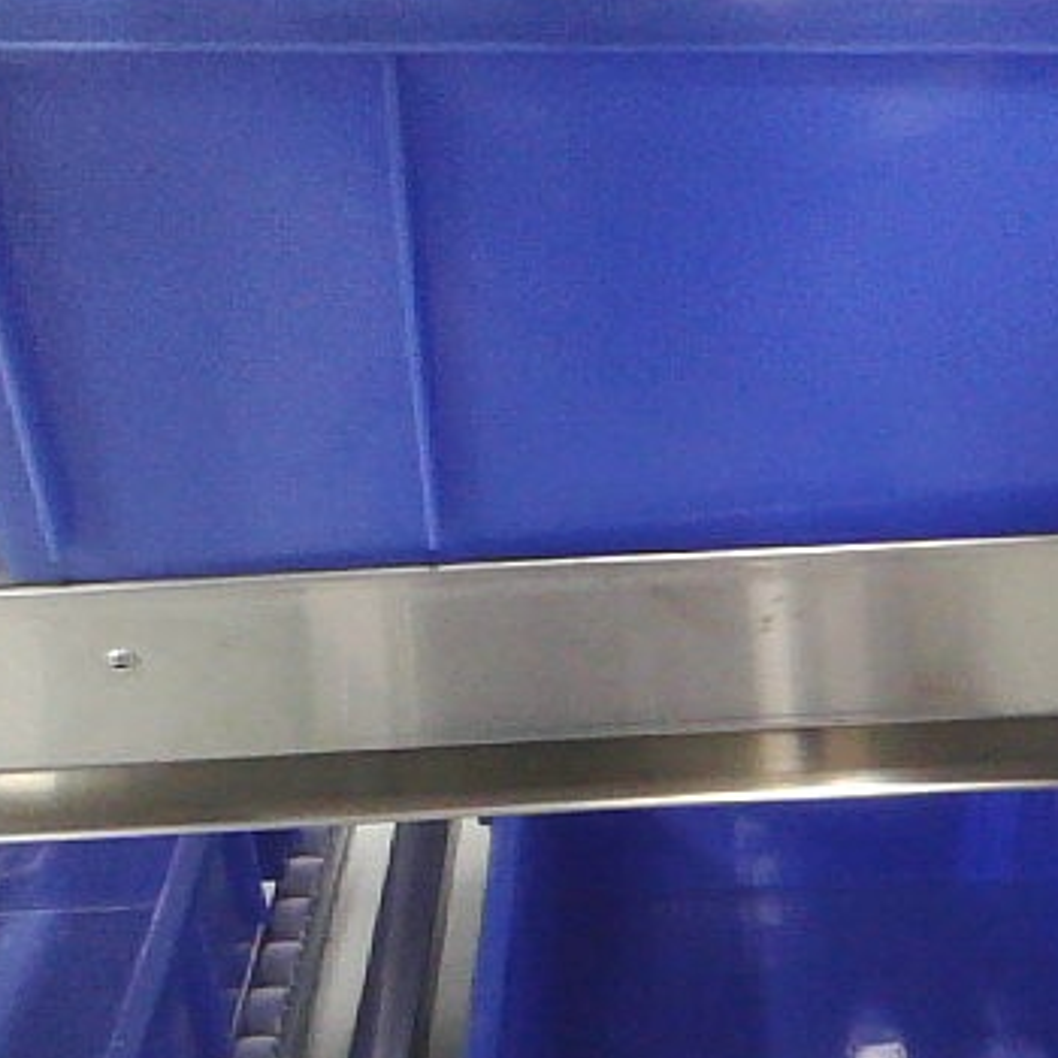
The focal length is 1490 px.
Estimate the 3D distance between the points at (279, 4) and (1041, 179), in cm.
18.6
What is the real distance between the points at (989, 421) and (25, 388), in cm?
25.5
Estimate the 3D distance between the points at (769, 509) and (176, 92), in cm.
18.9
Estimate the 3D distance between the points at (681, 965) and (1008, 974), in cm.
21.5
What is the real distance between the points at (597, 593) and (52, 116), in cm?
18.7
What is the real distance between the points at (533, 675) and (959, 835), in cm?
61.8
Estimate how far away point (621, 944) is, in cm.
98.8
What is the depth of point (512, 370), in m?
0.394
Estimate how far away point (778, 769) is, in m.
0.491
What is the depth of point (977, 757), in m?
0.491
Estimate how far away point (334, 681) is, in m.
0.439
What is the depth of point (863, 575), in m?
0.432
